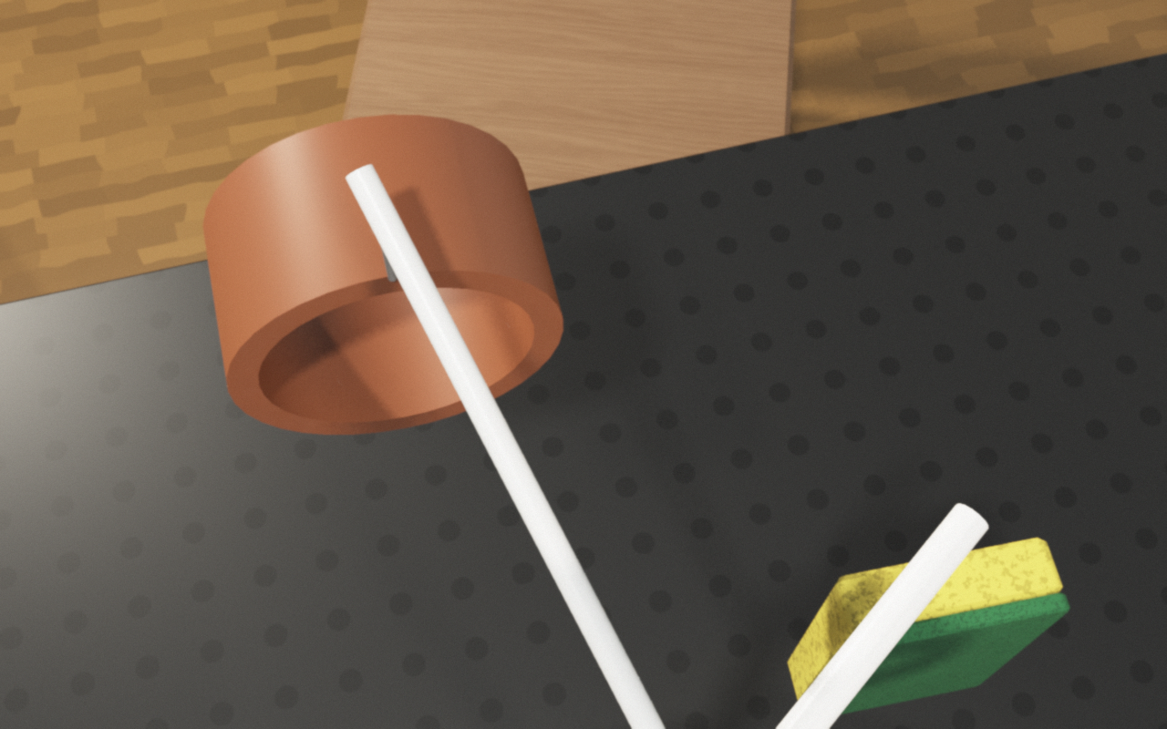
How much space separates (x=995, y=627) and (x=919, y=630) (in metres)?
0.026

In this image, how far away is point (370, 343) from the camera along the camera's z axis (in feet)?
1.403

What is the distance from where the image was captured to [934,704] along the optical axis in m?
0.677

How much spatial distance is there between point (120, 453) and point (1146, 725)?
1.731ft

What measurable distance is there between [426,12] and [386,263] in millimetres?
1156

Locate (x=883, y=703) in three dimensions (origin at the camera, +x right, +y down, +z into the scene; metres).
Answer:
(0.114, 0.128, 0.532)

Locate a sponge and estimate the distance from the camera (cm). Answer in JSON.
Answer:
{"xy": [947, 631], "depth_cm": 44.0}

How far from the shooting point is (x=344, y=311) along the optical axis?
1.412 ft

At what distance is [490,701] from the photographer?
67.5 centimetres

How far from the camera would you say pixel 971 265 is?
783 mm

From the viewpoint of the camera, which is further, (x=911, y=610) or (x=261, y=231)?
(x=261, y=231)

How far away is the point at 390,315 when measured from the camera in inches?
17.04

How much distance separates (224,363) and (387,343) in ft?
0.225

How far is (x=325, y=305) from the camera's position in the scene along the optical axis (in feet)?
1.142

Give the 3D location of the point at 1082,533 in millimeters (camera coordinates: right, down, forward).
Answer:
(254, 86, 716)

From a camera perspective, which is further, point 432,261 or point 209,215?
point 209,215

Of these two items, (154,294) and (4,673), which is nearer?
(4,673)

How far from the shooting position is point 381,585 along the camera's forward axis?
698mm
